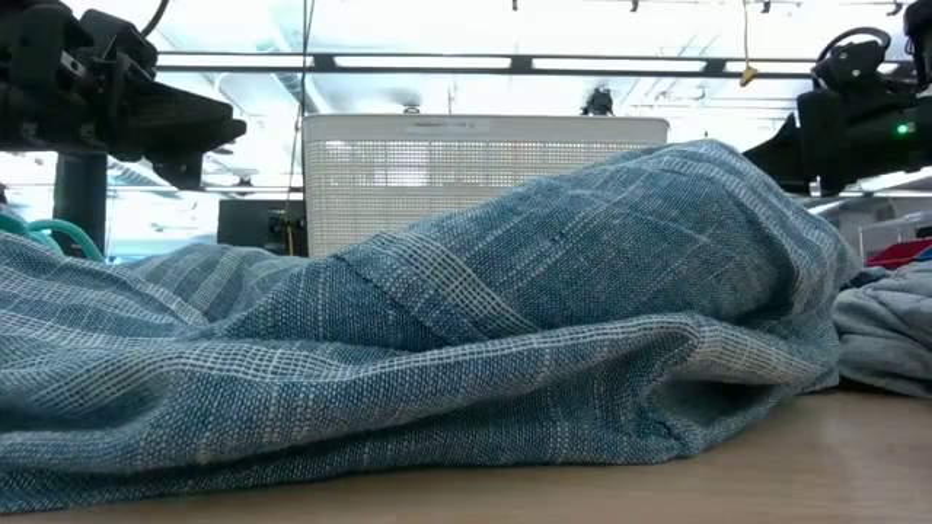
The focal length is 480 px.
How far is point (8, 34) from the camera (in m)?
0.368
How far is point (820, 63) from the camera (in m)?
0.412
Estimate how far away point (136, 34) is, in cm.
39.9
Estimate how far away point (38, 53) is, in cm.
29.6
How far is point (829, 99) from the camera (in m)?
0.353
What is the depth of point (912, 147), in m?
0.376
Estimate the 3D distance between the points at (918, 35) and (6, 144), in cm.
73.6
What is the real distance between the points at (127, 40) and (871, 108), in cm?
61.2
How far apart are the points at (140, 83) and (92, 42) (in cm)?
3.6
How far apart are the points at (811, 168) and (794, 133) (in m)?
0.051
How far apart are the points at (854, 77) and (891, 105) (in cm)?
4.1
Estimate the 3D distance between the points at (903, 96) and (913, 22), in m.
0.068
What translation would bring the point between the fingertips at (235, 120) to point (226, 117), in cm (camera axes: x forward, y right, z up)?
-1.6, 0.1, -0.3
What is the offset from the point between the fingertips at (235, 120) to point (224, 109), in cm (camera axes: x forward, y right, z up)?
-1.7, 0.0, 0.3
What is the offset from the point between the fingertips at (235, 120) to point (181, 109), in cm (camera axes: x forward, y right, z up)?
-2.7, -2.8, 0.0
